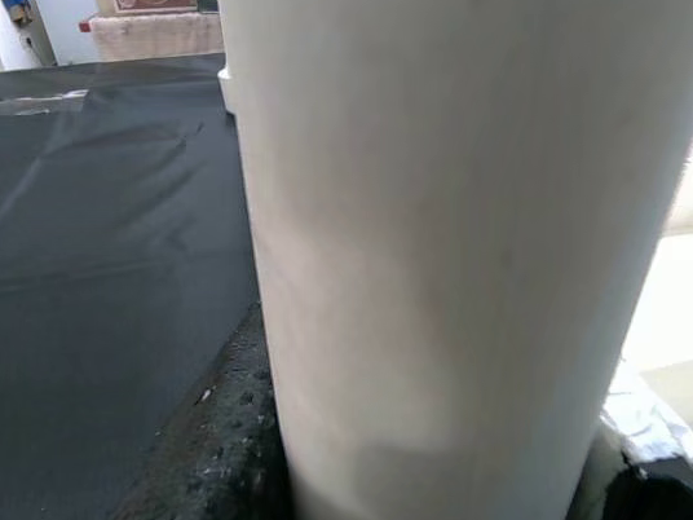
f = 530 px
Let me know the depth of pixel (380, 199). 1.9 in
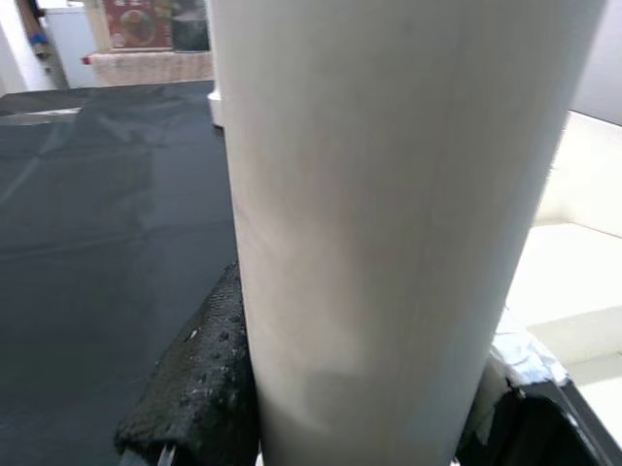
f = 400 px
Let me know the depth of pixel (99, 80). 48.4 in
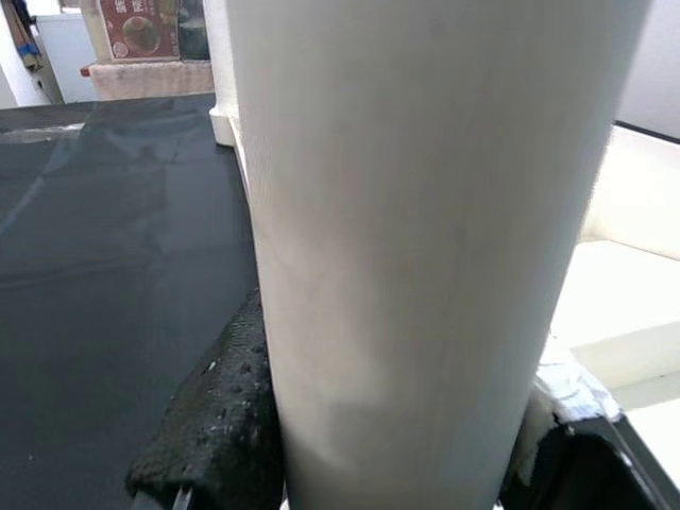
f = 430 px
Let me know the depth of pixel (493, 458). 2.4 in
